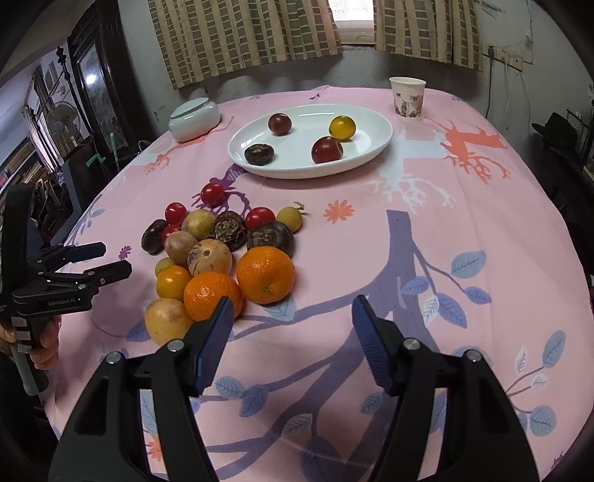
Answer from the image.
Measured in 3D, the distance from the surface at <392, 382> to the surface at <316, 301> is 12cm.
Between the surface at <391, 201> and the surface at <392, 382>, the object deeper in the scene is the surface at <391, 201>.
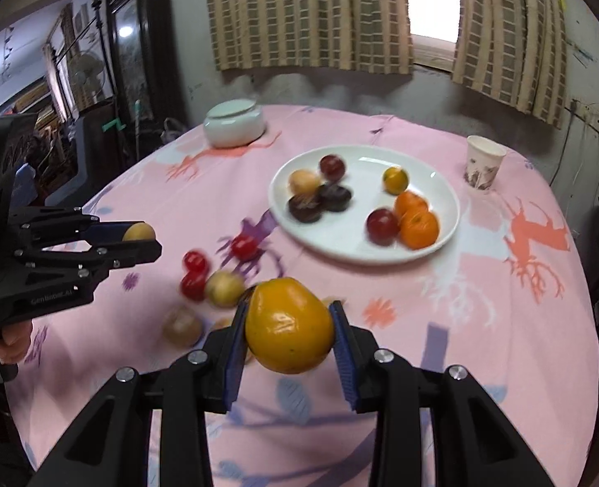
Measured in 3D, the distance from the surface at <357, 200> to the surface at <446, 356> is 23cm.
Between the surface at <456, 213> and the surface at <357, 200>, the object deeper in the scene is the surface at <357, 200>.
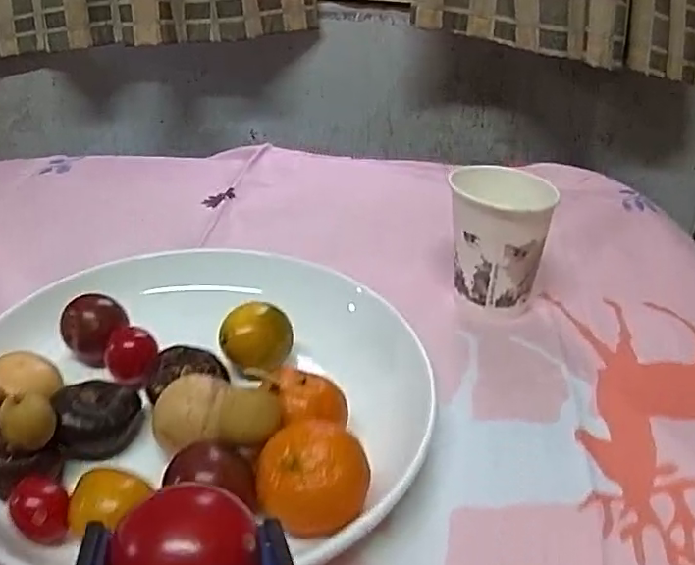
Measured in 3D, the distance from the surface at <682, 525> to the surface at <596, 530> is 5cm.
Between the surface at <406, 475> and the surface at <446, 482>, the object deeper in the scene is the surface at <446, 482>.
